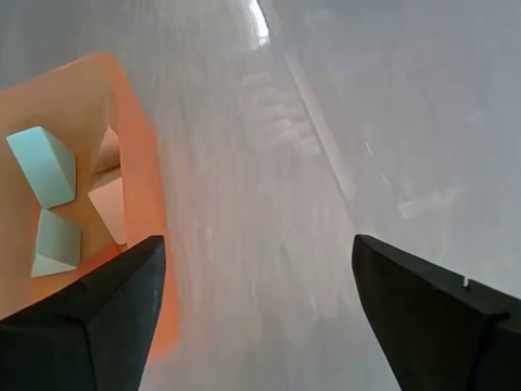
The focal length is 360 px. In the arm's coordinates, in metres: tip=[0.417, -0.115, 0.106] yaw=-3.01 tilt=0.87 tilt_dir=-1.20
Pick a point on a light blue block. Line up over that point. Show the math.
Light blue block: pixel (45, 156)
Spot straight below the gripper: (289, 311)
Gap right in the image: about -0.160 m
Gap up in the image: about 0.106 m
Image right, in the arm's axes = (cos(yaw), sin(yaw)) = (cos(-3.01), sin(-3.01)) = (-0.991, -0.131)
Image up, in the arm's axes = (-sin(yaw), cos(yaw)) = (0.131, -0.991)
Move = gap right * image right + gap up * image up = -0.160 * (-0.991, -0.131) + 0.106 * (0.131, -0.991) = (0.172, -0.084) m
Target = tip + move = (0.417, -0.115) + (0.172, -0.084) = (0.589, -0.199) m
Distance to move = sqrt(0.172^2 + (-0.084)^2) = 0.191 m
Lined up before moving (within 0.02 m)? 0.191 >= 0.02, so no
